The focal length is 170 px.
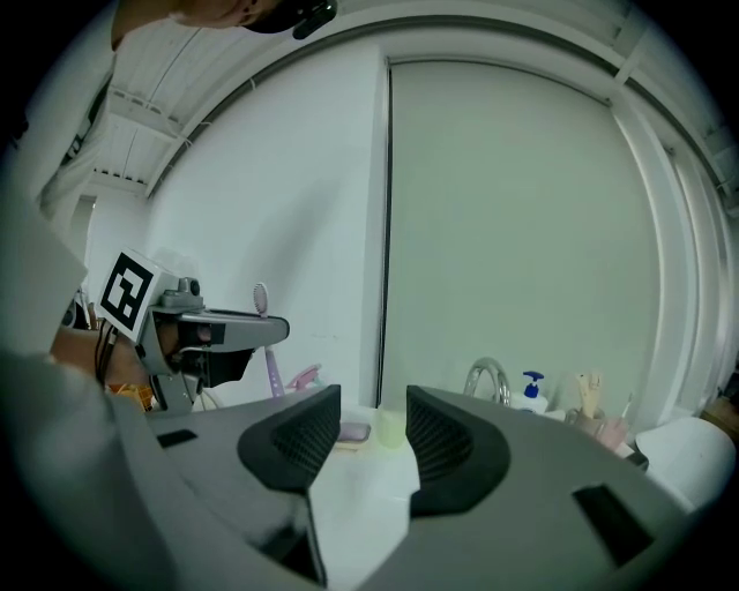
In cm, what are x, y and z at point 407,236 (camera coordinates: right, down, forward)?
(11.9, -20.1, 55.5)

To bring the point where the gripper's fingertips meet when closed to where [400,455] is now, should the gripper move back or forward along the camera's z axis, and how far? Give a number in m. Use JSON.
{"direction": "forward", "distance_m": 0.202}

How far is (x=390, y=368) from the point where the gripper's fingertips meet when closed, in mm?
512

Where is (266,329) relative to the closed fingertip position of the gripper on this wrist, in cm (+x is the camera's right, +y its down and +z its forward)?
(-9.2, -2.2, 4.2)

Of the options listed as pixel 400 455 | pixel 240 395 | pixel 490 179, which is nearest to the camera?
pixel 400 455

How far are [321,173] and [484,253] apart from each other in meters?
0.58

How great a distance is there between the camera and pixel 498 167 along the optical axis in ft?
1.50

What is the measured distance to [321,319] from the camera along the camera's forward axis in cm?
48.7

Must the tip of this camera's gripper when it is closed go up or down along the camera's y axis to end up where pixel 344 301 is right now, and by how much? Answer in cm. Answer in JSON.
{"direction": "up", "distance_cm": 3.8}

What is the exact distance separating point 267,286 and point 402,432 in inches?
23.22

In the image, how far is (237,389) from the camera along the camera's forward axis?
626 millimetres

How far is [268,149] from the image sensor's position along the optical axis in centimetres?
55.6

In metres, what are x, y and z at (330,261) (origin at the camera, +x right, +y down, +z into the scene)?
(-0.114, -0.098, 0.476)

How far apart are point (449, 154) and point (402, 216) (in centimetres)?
31.5

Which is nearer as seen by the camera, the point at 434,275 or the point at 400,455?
the point at 400,455

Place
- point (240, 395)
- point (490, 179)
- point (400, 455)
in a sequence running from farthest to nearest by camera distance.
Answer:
point (240, 395), point (490, 179), point (400, 455)

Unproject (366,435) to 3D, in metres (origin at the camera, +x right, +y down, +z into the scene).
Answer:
(-0.011, 0.331, 0.349)

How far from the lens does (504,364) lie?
0.47 metres

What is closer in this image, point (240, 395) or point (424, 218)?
point (424, 218)

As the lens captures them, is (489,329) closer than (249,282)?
Yes

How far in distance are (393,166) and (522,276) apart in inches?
23.32

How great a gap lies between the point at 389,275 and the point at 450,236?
23.8 cm

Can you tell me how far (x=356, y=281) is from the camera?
45.8 cm

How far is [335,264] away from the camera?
472 millimetres

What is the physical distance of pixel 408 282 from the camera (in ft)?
1.82

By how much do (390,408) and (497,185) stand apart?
876 mm

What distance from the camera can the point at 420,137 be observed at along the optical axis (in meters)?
0.53
